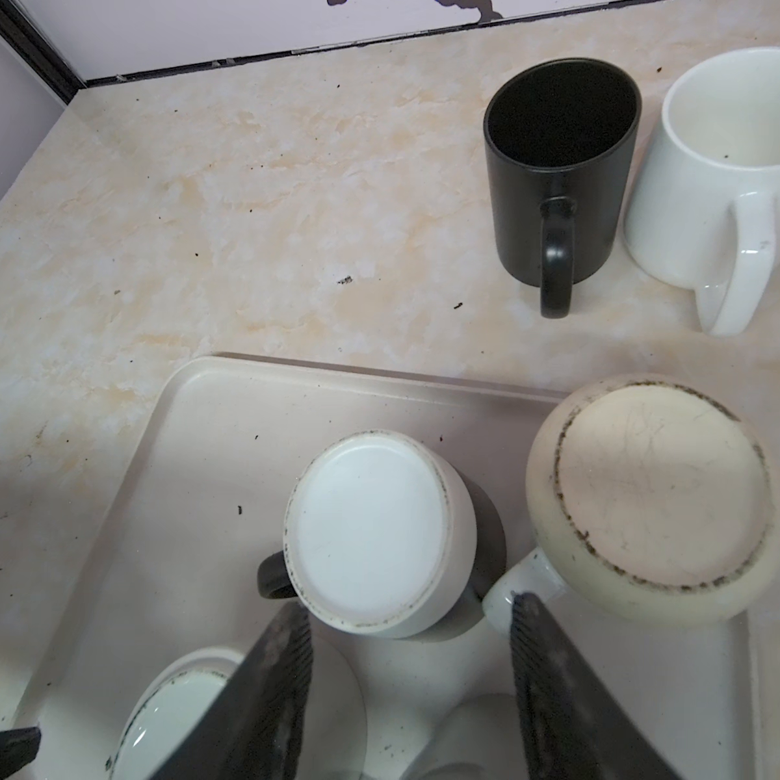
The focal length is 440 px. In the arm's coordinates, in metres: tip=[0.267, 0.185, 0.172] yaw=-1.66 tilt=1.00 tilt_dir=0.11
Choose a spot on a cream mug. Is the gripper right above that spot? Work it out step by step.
Cream mug: pixel (661, 485)
Where the gripper would land: (489, 624)
Gap right in the picture ≈ 0.073 m
Gap up in the picture ≈ 0.038 m
Picture right, in the arm's axes = (cos(yaw), sin(yaw)) = (cos(-1.66), sin(-1.66)) = (-0.089, -0.996)
Picture up, in the arm's axes = (-sin(yaw), cos(yaw)) = (0.996, -0.089)
Move = gap right × picture right + gap up × picture up = 0.073 × (-0.089, -0.996) + 0.038 × (0.996, -0.089) = (0.031, -0.076) m
New position = tip + move = (0.267, 0.185) + (0.031, -0.076) = (0.298, 0.109) m
Distance to move = √(0.031² + (-0.076)²) = 0.082 m
Lined up (within 0.02 m)? 0.082 ≥ 0.02, so no
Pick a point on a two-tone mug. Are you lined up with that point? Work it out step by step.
Two-tone mug: pixel (368, 528)
Where the gripper would land: (489, 624)
Gap right in the picture ≈ -0.030 m
Gap up in the picture ≈ 0.029 m
Picture right, in the arm's axes = (cos(yaw), sin(yaw)) = (cos(-1.66), sin(-1.66)) = (-0.089, -0.996)
Picture up, in the arm's axes = (-sin(yaw), cos(yaw)) = (0.996, -0.089)
Move = gap right × picture right + gap up × picture up = -0.030 × (-0.089, -0.996) + 0.029 × (0.996, -0.089) = (0.032, 0.027) m
New position = tip + move = (0.267, 0.185) + (0.032, 0.027) = (0.299, 0.212) m
Distance to move = √(0.032² + 0.027²) = 0.042 m
Lined up (within 0.02 m)? 0.042 ≥ 0.02, so no
